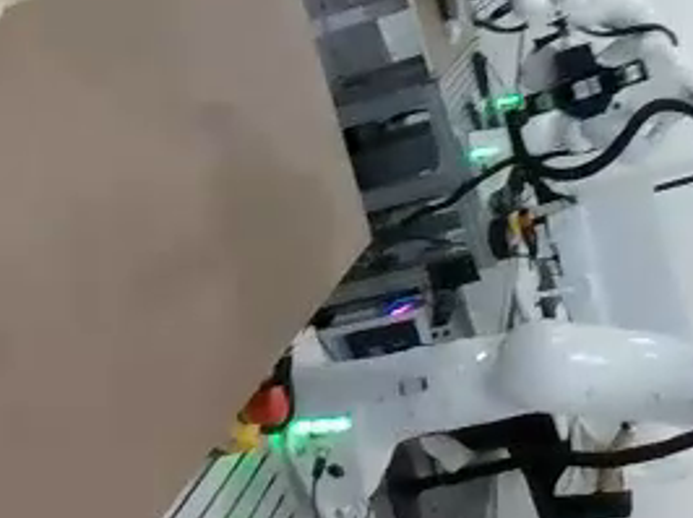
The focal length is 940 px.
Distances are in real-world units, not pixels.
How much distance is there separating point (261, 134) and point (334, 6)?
347.5 cm

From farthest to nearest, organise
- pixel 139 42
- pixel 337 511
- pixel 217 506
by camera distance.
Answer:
pixel 337 511 > pixel 217 506 > pixel 139 42

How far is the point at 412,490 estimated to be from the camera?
3973 mm

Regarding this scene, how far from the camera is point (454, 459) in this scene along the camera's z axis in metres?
4.09

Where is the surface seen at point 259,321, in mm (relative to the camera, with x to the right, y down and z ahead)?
(-85, 60, 907)

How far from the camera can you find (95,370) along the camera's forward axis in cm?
64.1

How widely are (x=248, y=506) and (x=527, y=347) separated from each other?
380mm

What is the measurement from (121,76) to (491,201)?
2.30 m

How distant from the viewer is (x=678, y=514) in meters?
4.27

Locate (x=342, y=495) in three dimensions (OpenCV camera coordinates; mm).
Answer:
(-9, 313, 1218)

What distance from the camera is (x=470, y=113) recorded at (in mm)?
3003

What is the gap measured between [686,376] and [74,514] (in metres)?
0.73

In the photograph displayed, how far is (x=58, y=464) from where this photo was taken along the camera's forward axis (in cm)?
58.3

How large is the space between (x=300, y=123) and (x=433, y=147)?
1888 mm

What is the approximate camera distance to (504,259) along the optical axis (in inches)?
117.86

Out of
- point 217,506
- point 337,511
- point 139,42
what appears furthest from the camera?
point 337,511

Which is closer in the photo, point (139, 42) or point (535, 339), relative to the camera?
point (139, 42)

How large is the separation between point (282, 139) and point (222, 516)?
0.43 m

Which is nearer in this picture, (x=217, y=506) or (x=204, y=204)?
(x=204, y=204)

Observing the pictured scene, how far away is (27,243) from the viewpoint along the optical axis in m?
0.60

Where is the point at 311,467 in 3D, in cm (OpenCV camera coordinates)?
(-4.9, 27.1, 120.9)

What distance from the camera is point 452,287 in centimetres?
307.6
